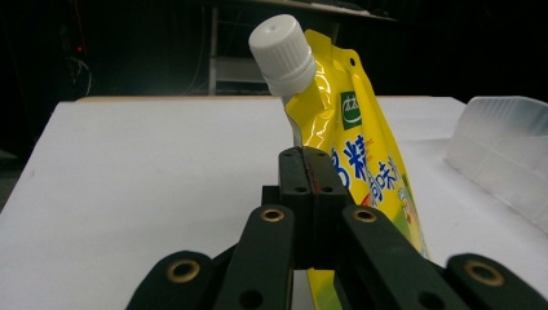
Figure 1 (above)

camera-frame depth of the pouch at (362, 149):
0.158 m
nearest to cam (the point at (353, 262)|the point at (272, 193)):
the point at (353, 262)
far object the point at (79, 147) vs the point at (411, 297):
the point at (79, 147)
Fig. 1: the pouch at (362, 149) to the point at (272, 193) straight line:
0.082 m
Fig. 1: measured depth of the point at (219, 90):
1.704 m
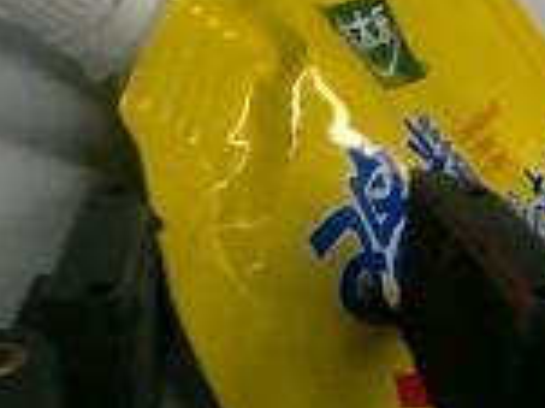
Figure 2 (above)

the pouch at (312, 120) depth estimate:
0.102 m
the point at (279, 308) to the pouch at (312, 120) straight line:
0.025 m
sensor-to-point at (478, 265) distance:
0.081 m
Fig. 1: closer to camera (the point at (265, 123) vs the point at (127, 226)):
the point at (127, 226)
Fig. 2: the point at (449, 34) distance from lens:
0.173 m
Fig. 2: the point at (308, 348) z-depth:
0.094 m
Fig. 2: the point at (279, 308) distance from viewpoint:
0.095 m
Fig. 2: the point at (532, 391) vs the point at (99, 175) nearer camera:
the point at (532, 391)
